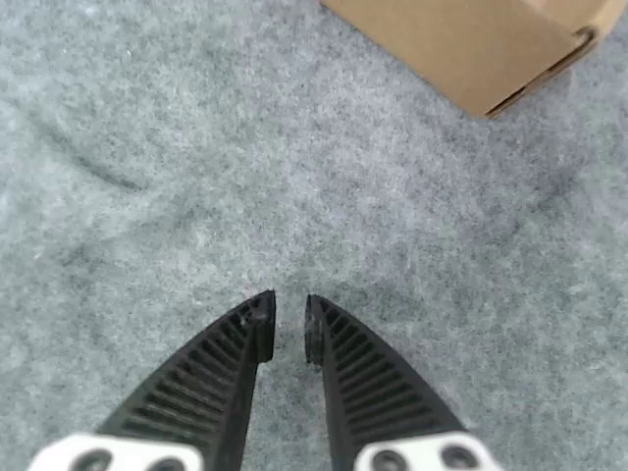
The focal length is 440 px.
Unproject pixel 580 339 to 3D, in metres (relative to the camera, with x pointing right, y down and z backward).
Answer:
(0.089, 0.036, -0.154)

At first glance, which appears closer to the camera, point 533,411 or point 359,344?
point 359,344

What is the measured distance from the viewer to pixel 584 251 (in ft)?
0.516

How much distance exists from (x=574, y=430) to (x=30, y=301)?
0.182m

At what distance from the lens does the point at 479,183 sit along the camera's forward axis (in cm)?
15.7

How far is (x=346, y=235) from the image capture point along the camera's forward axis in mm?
150

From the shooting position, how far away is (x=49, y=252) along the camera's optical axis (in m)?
0.139

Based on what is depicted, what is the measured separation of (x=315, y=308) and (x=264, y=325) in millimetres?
17

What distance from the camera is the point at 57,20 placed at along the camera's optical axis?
148 mm

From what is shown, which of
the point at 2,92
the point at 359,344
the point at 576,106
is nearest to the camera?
the point at 359,344

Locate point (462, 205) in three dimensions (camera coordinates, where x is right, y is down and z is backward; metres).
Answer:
(0.049, -0.011, -0.155)

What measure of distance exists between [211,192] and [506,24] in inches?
3.94

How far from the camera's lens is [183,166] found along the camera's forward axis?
0.147 meters

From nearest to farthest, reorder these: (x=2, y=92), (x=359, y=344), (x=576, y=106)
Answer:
(x=359, y=344) → (x=2, y=92) → (x=576, y=106)

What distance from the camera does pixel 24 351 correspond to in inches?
5.33

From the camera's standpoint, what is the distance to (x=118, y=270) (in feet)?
0.465

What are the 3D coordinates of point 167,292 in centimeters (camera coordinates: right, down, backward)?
(-5.0, 1.8, -14.2)

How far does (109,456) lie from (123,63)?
126 mm

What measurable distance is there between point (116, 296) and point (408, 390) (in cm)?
9.7

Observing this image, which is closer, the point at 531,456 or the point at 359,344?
the point at 359,344

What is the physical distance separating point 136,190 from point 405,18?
102 millimetres

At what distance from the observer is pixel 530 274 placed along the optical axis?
6.08 inches
